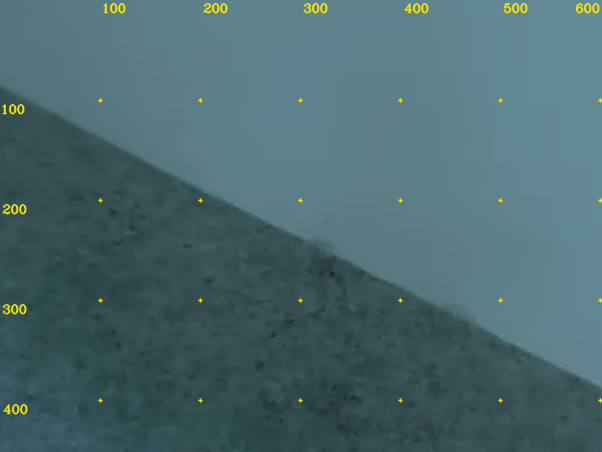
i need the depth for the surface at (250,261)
~13.8 in
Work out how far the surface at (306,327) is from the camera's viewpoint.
~12.8 in
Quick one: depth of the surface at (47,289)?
~13.1 in
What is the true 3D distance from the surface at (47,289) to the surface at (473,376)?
~6.4 in
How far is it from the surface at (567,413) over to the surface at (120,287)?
~6.9 in
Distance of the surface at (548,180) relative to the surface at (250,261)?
~5.0 in
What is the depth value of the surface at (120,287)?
~13.2 in
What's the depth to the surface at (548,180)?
~11.1 in
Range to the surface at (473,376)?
~12.3 in
